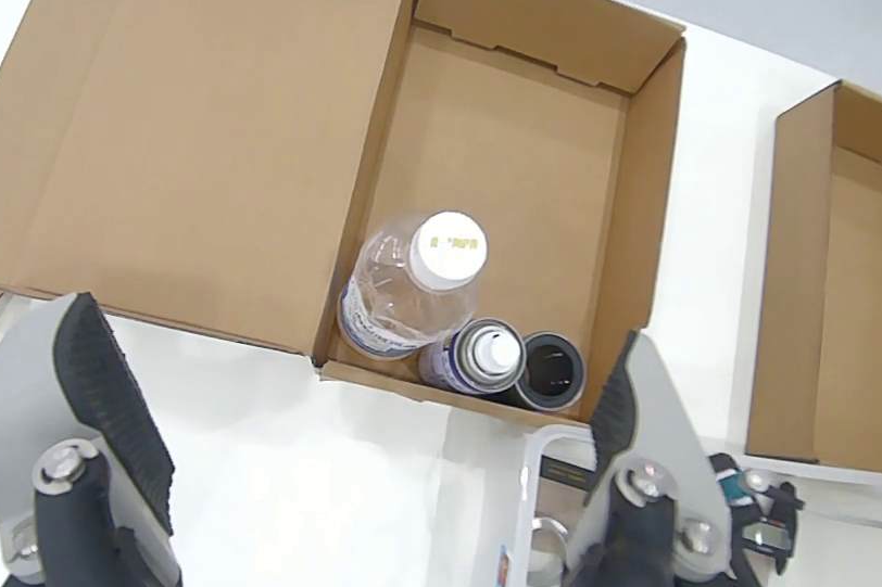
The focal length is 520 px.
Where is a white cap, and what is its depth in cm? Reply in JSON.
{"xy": [446, 245], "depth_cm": 21.3}
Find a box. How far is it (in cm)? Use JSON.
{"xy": [234, 74], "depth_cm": 35.5}
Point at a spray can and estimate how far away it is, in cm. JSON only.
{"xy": [486, 357], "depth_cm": 29.9}
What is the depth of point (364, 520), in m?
0.371
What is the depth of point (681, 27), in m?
0.388
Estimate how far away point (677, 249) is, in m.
0.442
